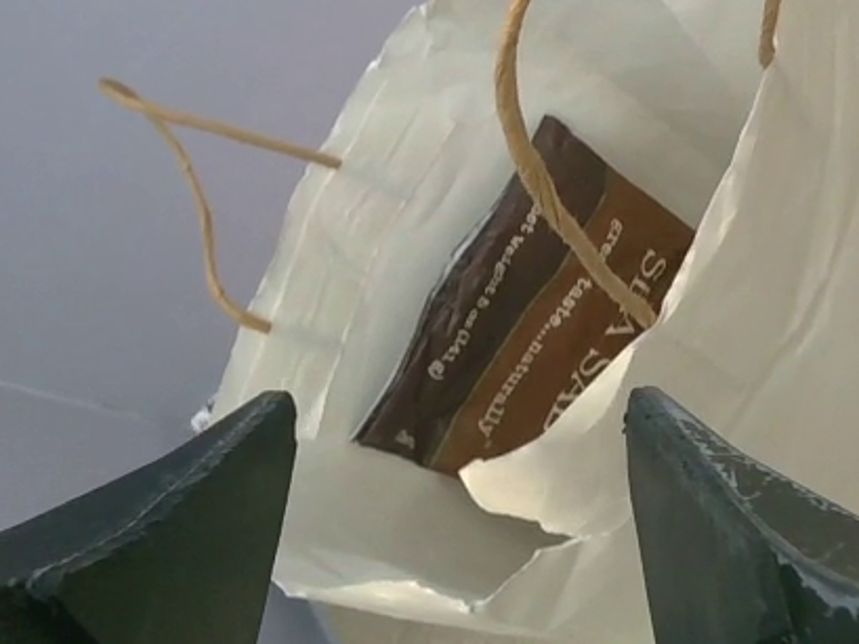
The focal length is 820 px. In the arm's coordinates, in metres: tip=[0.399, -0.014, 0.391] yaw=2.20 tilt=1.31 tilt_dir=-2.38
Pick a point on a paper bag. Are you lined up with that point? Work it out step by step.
Paper bag: pixel (794, 336)
Spot straight below the gripper: (612, 483)
Offset right in the picture ≈ 0.047 m
Offset up in the picture ≈ 0.045 m
Picture right, in the arm's axes = (cos(yaw), sin(yaw)) = (cos(2.20), sin(2.20)) = (-0.589, 0.808)
Picture up, in the arm's axes = (-sin(yaw), cos(yaw)) = (-0.808, -0.589)
Move = offset right * picture right + offset up * picture up = 0.047 * (-0.589, 0.808) + 0.045 * (-0.808, -0.589) = (-0.064, 0.011) m
New position = tip + move = (0.399, -0.014) + (-0.064, 0.011) = (0.335, -0.003) m
Length of the move = sqrt((-0.064)^2 + 0.011^2) = 0.065 m
Lined up (within 0.02 m)? 0.065 >= 0.02, so no
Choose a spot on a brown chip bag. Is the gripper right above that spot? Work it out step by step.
Brown chip bag: pixel (519, 330)
Spot straight below the gripper: (612, 483)
Offset right in the picture ≈ -0.078 m
Offset up in the picture ≈ 0.094 m
Picture right, in the arm's axes = (cos(yaw), sin(yaw)) = (cos(2.20), sin(2.20)) = (-0.589, 0.808)
Picture up, in the arm's axes = (-sin(yaw), cos(yaw)) = (-0.808, -0.589)
Move = offset right * picture right + offset up * picture up = -0.078 * (-0.589, 0.808) + 0.094 * (-0.808, -0.589) = (-0.030, -0.118) m
New position = tip + move = (0.399, -0.014) + (-0.030, -0.118) = (0.369, -0.132) m
Length of the move = sqrt((-0.030)^2 + (-0.118)^2) = 0.122 m
Lined up (within 0.02 m)? 0.122 >= 0.02, so no
